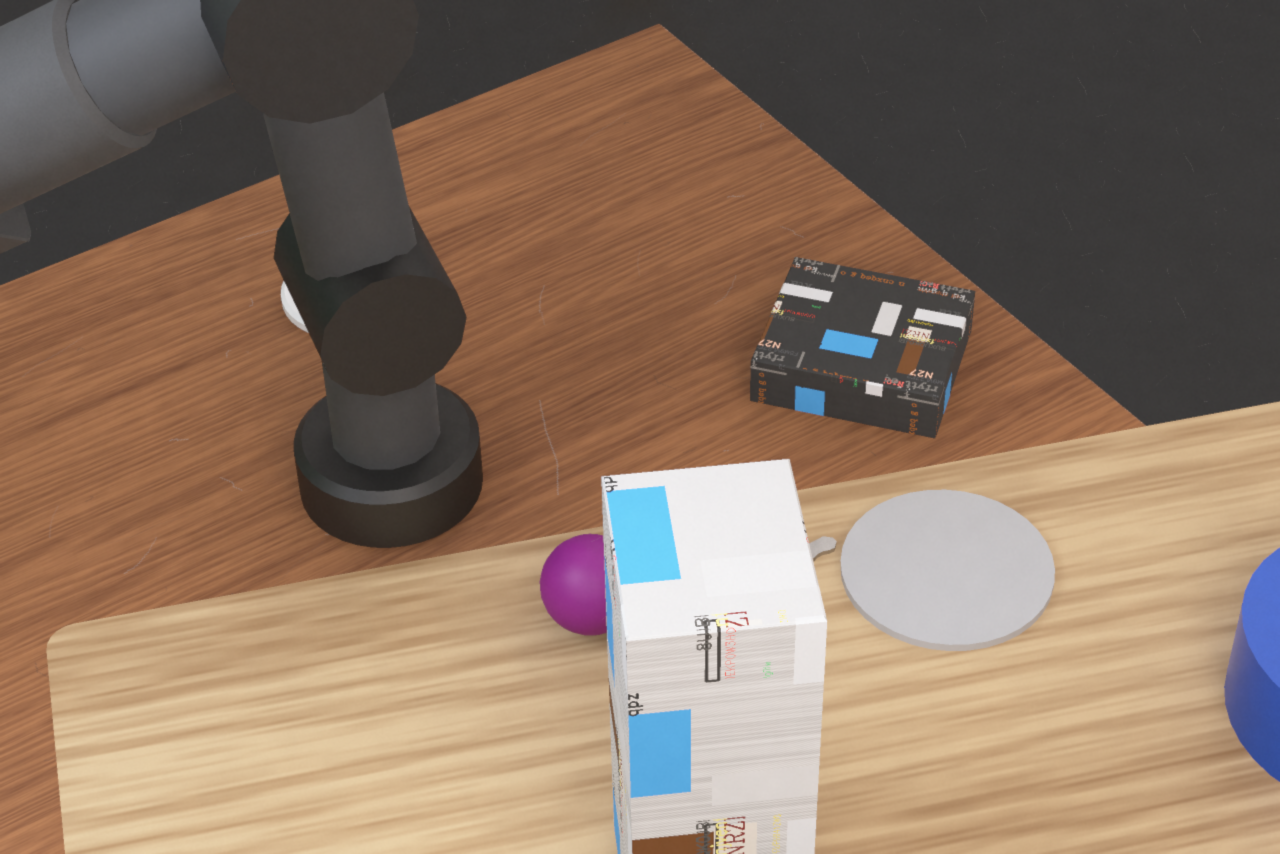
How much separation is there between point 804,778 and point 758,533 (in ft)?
0.297

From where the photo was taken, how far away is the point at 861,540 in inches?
42.72

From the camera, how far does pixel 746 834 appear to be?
868 millimetres

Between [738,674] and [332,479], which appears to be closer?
[738,674]

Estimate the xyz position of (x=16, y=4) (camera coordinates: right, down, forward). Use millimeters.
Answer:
(-750, -508, 2986)

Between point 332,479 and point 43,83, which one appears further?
point 332,479

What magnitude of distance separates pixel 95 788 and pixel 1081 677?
406mm

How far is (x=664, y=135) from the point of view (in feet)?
4.291

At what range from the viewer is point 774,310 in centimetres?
116.3

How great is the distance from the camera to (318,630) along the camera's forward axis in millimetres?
1057

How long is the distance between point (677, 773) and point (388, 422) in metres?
0.277

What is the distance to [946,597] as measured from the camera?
106.0 cm

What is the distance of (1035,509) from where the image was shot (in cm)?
110.3

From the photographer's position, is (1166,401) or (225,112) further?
(225,112)

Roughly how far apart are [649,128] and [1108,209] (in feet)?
4.747

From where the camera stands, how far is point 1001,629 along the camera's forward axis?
1046 millimetres

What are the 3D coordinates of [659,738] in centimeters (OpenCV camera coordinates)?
(0.6, 10.4, 82.6)
